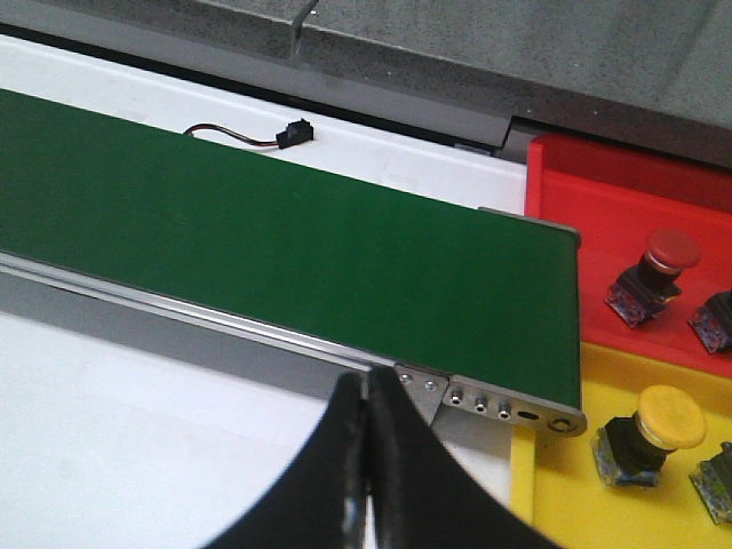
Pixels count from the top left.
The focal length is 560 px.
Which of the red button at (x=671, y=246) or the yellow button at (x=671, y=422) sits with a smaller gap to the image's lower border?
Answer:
the yellow button
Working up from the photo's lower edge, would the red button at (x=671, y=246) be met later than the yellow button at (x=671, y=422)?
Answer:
yes
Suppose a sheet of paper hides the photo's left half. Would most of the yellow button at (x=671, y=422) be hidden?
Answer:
no
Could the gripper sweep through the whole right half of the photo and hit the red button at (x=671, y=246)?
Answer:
yes
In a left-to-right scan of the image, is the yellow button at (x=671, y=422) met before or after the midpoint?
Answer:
after
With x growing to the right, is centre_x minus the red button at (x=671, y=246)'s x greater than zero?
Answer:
no
